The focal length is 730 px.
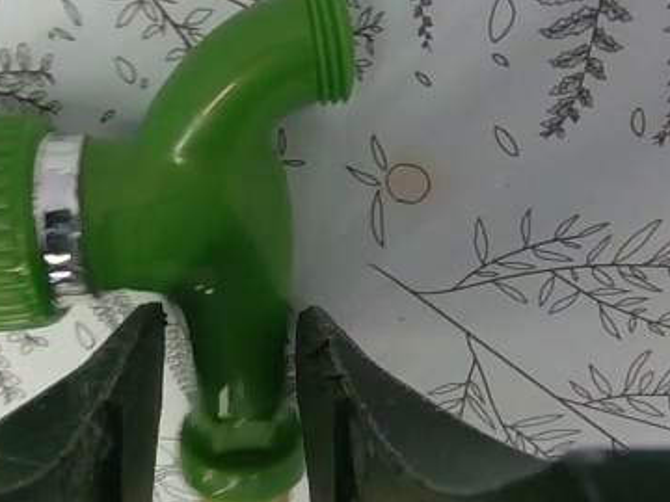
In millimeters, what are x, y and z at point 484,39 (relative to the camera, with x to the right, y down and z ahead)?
(26, -37, 130)

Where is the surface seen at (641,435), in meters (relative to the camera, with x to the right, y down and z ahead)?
(0.066, 0.040, 0.169)

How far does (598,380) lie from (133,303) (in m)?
0.100

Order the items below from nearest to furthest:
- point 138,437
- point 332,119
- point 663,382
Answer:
point 138,437 → point 332,119 → point 663,382

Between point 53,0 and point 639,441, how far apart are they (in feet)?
0.498

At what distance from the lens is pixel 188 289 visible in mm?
128

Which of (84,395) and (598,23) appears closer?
(84,395)

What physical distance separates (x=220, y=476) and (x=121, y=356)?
44mm

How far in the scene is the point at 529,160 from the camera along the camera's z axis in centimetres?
14.0

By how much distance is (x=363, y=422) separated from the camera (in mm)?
89

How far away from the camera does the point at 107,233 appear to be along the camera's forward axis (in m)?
0.117

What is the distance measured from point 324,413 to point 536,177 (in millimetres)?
71

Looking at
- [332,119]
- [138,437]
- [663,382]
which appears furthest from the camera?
[663,382]

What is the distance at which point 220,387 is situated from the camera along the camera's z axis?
5.49 inches

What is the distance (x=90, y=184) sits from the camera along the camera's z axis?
0.116 m

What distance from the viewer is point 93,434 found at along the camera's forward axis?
3.32 inches

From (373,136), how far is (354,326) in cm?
4.2

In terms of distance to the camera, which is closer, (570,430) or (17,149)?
(17,149)

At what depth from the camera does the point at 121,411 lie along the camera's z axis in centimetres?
8.9

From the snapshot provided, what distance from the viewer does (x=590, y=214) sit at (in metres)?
0.145

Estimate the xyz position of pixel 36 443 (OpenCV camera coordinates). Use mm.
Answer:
(-33, 21, 78)

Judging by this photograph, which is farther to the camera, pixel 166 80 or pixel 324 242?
pixel 324 242

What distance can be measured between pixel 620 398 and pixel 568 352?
0.056 feet
